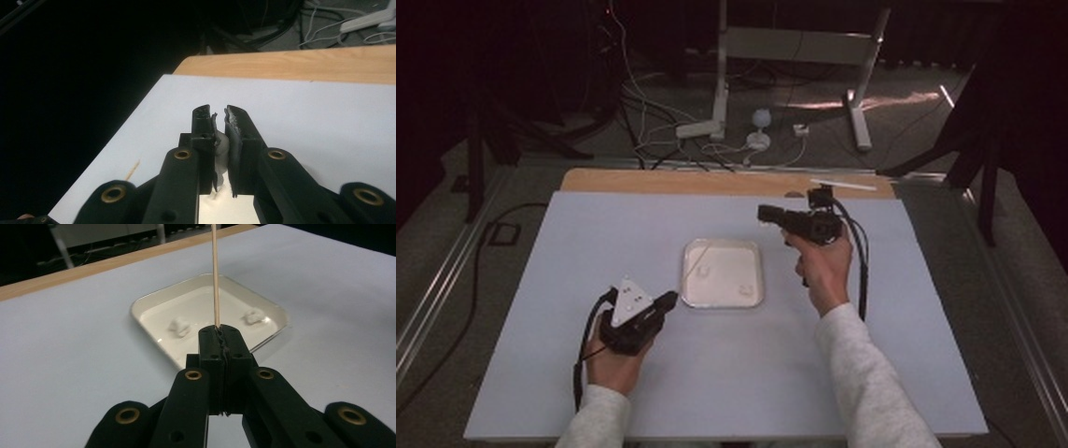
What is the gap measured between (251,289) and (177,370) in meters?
0.185

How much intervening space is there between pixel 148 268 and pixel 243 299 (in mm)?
184

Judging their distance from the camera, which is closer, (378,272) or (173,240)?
(378,272)

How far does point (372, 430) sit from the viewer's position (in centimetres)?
5.2

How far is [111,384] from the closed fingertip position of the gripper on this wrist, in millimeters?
128

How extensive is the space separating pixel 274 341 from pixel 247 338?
0.032 meters

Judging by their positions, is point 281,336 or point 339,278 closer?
point 281,336

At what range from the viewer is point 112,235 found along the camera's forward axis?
1511mm

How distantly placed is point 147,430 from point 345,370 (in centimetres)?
22.2

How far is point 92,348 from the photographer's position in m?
0.226

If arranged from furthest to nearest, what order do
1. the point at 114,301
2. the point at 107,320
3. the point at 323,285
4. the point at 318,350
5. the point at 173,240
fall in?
1. the point at 173,240
2. the point at 323,285
3. the point at 114,301
4. the point at 107,320
5. the point at 318,350

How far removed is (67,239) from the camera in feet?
4.489

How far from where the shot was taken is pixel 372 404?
0.178m

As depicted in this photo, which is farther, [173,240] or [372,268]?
[173,240]

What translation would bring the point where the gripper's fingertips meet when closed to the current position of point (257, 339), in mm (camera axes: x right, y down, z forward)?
(58, -4, 120)

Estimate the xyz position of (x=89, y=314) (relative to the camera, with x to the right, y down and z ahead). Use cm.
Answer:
(-14.6, -3.0, 27.1)

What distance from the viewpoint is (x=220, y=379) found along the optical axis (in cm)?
7.8

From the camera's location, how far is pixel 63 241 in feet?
4.484

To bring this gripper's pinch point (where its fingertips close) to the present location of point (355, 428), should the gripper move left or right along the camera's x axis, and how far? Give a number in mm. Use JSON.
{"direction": "right", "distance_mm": 31}

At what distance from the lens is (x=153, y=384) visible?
0.635 feet

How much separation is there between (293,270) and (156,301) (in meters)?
0.245

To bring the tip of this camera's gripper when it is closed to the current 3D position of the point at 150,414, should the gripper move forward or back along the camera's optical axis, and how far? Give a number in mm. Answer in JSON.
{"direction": "back", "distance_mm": 55}

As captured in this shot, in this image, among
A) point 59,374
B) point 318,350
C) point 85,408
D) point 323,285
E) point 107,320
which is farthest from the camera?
point 323,285

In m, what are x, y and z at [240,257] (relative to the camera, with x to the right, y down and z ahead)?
(0.082, -0.154, 0.392)

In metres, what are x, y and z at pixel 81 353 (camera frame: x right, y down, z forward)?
(-0.127, 0.020, 0.221)

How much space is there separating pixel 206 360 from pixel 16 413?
7.70 inches

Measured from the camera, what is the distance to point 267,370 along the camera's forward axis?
0.073m
